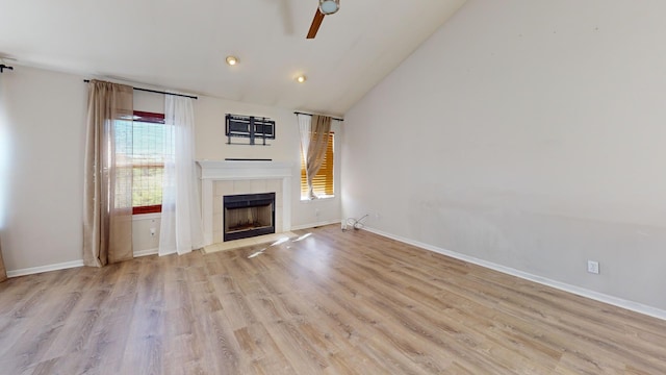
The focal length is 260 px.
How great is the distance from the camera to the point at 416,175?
4.40m

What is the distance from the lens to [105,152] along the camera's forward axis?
11.2 ft

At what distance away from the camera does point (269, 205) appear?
5.09 meters

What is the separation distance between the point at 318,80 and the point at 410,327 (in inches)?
151

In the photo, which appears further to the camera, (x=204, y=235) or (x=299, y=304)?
(x=204, y=235)

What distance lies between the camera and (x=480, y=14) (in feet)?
11.5

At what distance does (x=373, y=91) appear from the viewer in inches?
203

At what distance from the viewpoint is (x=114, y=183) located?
3508mm

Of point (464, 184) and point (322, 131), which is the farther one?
point (322, 131)

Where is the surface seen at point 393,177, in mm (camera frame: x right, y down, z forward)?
(1121, -182, 4809)

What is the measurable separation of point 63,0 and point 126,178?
2.02 m

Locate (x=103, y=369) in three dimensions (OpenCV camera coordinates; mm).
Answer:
(-1501, 1188, 1708)

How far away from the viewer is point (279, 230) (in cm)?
515

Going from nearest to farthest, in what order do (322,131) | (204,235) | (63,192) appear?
(63,192) < (204,235) < (322,131)

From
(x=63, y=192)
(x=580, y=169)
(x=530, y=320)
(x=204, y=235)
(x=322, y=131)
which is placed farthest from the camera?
(x=322, y=131)

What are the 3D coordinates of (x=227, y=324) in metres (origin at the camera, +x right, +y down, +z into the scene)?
(-0.90, 1.16, 2.21)

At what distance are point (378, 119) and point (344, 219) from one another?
227cm

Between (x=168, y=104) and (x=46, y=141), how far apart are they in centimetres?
143

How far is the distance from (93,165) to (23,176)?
2.18ft

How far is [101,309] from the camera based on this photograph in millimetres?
2430

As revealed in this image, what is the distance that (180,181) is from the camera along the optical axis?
13.0ft

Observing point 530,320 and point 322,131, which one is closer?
point 530,320

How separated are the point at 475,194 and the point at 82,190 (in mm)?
5258
